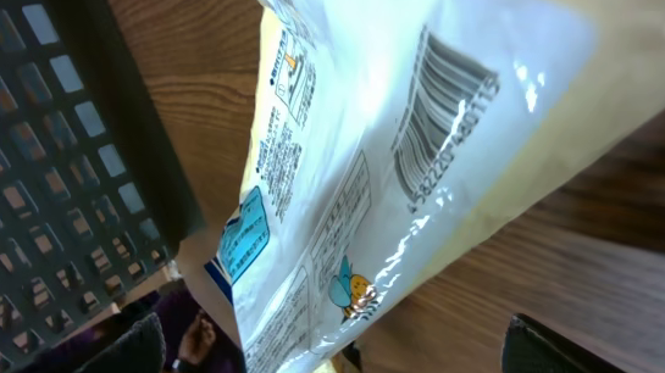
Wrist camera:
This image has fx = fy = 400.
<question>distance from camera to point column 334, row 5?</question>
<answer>Point column 334, row 5 sits 3.5 in from the camera.</answer>
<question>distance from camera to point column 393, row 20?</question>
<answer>Point column 393, row 20 sits 3.0 in from the camera.</answer>
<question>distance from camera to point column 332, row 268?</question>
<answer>Point column 332, row 268 sits 4.2 in from the camera.</answer>
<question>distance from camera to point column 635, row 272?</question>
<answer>Point column 635, row 272 sits 3.8 in from the camera.</answer>
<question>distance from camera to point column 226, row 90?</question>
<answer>Point column 226, row 90 sits 8.9 in from the camera.</answer>
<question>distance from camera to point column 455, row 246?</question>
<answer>Point column 455, row 246 sits 3.2 in from the camera.</answer>
